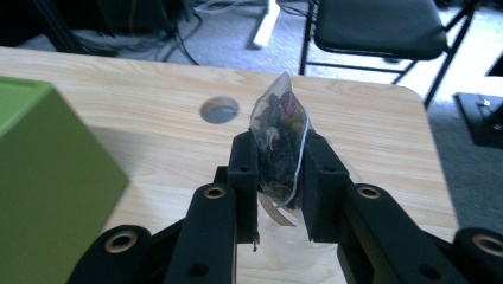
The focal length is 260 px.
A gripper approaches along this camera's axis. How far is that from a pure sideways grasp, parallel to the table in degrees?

52 degrees

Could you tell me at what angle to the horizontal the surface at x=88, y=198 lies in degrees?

89 degrees

